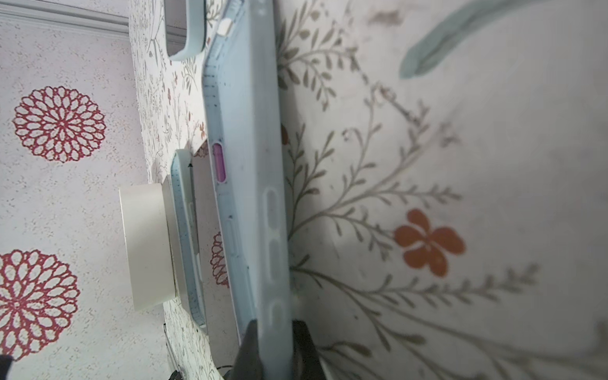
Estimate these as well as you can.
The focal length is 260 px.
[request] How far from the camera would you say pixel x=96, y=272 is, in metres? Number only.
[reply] 0.581
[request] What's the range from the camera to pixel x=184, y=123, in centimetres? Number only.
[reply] 23.8
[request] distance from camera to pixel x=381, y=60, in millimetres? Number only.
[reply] 65
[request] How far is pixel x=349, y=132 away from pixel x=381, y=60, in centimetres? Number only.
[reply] 1.8
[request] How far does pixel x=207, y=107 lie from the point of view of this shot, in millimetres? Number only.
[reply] 146
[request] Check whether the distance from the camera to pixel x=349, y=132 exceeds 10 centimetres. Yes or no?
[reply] no
